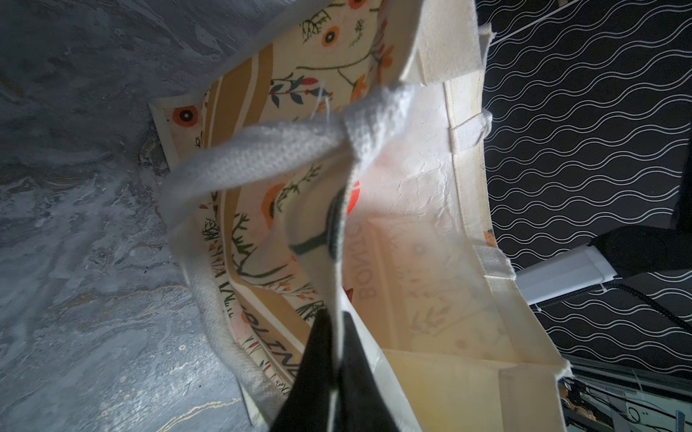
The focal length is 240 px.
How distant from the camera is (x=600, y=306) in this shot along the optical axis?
0.596m

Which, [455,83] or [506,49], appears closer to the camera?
[455,83]

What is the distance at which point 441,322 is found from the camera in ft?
0.809

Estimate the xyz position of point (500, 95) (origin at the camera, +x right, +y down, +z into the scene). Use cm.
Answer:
(46.2, -29.0, 68.7)

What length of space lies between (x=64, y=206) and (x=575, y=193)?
920 millimetres

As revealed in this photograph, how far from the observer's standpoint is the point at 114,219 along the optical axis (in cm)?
23.2

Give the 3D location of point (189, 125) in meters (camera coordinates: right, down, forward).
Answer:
(-0.182, -0.089, 0.294)

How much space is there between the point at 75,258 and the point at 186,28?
0.285 metres

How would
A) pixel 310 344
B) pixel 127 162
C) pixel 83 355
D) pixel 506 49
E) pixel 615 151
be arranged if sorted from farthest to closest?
pixel 506 49 > pixel 615 151 > pixel 127 162 > pixel 83 355 > pixel 310 344

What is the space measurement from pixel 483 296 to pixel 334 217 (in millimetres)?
258

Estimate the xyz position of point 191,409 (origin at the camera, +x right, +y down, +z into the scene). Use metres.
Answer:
(-0.147, 0.193, 0.241)

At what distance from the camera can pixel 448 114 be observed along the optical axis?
234 millimetres

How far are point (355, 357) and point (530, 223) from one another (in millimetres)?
801

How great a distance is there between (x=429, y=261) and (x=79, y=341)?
346 mm

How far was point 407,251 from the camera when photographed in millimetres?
320

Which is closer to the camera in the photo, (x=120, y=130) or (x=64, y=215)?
(x=64, y=215)

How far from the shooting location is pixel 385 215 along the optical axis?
341 mm

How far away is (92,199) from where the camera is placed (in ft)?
0.737

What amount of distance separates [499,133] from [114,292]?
0.869 metres

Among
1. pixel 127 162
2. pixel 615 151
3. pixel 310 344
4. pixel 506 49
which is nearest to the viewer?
pixel 310 344

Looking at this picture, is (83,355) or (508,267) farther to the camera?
(508,267)

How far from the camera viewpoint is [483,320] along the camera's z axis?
0.234m

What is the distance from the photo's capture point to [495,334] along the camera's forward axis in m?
0.220
